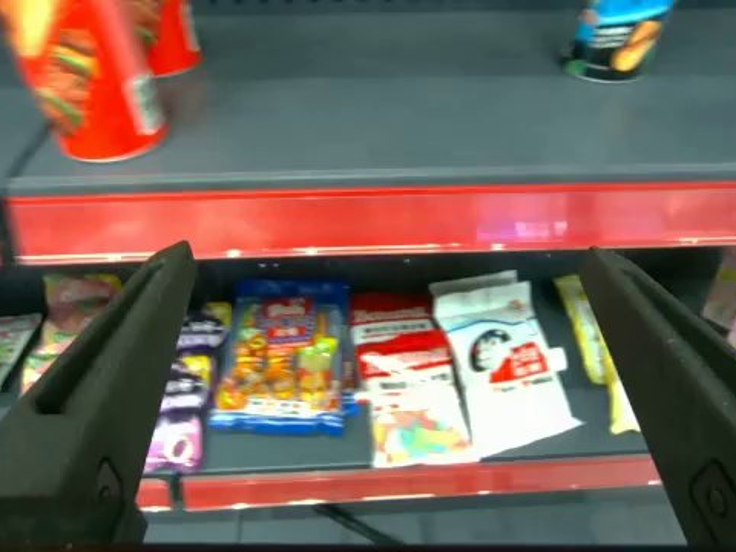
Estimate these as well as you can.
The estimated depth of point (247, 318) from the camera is 27.4 in.
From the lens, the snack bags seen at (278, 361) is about 25.9 in away.
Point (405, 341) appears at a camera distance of 26.7 in.
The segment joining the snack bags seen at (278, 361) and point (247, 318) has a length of 3.3 in.
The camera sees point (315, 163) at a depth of 12.3 in.
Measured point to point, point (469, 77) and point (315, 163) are 6.8 in apart.
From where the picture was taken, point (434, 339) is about 26.7 in away.
